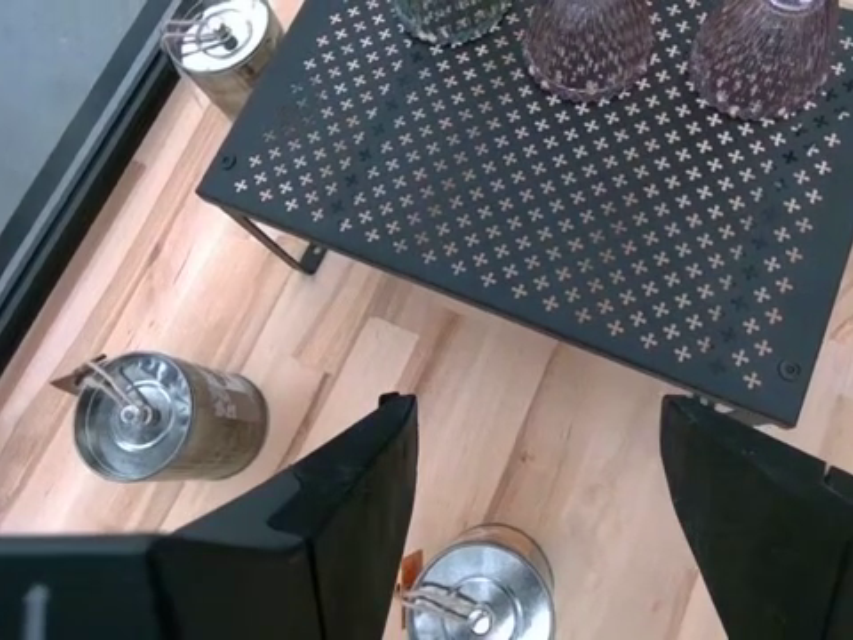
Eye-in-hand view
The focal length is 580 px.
- The matt black perforated metal tray at pixel (x=638, y=221) lands on which side, right or left, if the image is flipped side-to-side?
= left
- Which half of the picture would contain the part of the matt black perforated metal tray at pixel (x=638, y=221), right or left, after a flip that keeps the top and bottom edges where they are?
= left
